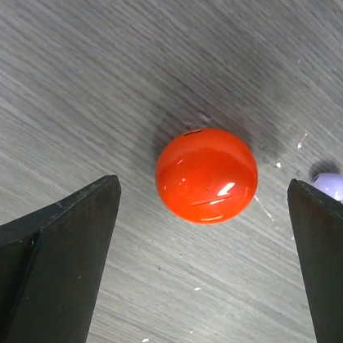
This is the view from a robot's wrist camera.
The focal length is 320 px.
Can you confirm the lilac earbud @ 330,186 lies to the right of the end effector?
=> Yes.
